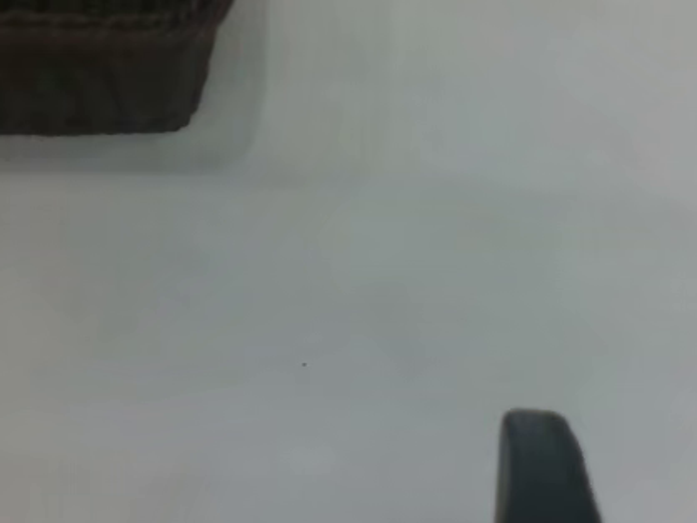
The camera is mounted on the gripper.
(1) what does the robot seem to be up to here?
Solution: maybe moving toward a dark basket
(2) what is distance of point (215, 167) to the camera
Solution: 55.7 cm.
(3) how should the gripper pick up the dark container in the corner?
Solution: pinch it gently by the rim
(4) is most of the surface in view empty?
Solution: yes, mostly bare
